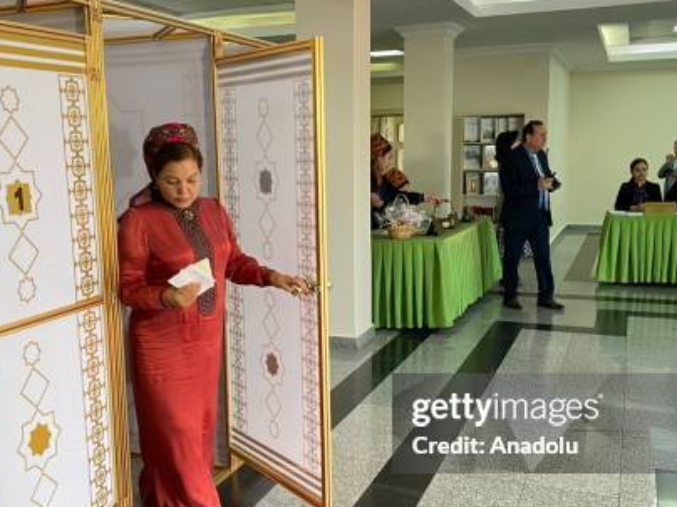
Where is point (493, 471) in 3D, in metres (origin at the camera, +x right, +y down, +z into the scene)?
(0.71, 0.99, 3.58)

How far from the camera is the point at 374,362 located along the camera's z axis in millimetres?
5350

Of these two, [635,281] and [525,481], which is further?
[635,281]

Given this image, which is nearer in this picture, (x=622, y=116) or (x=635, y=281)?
(x=635, y=281)

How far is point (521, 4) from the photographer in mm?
7237

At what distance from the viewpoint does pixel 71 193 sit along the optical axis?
2.44 metres

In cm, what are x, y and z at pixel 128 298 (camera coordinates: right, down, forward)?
(-70, 15, 259)

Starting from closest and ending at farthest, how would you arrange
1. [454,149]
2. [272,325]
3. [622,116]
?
[272,325] < [454,149] < [622,116]

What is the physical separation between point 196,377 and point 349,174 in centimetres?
299

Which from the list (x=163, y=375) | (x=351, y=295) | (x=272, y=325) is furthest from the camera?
(x=351, y=295)

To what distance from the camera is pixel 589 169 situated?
1302cm

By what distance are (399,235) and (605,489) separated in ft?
9.66

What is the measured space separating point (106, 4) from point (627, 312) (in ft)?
18.0

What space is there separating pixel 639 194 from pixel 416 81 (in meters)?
2.56

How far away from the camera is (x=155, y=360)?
8.85 feet

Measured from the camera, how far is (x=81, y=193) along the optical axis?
248cm

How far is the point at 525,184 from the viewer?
6663mm

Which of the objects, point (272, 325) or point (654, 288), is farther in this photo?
point (654, 288)

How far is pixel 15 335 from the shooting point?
223 centimetres

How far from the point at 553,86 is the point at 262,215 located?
25.8 feet

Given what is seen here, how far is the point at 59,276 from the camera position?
2394 mm

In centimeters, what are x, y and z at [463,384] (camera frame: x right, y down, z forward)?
(76, 80, 484)

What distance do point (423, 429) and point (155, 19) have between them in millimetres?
2425
